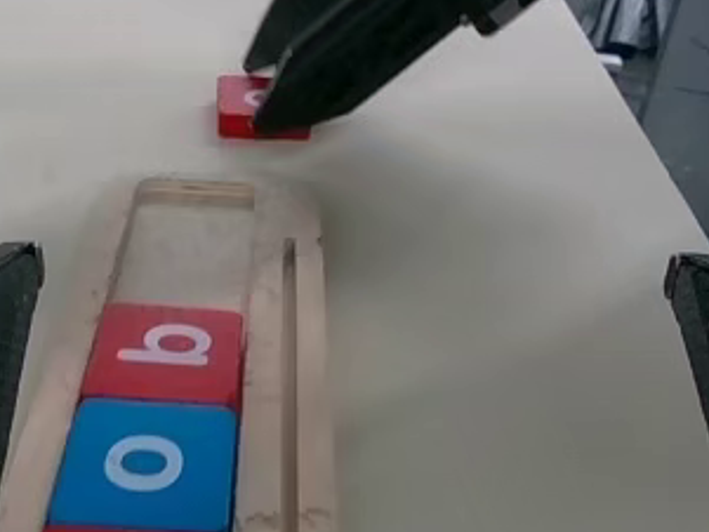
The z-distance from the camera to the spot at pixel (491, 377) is 0.21 m.
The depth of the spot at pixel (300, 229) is 0.24 m.
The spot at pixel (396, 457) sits 0.19 m from the camera.
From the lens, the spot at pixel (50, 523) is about 0.15 m away.
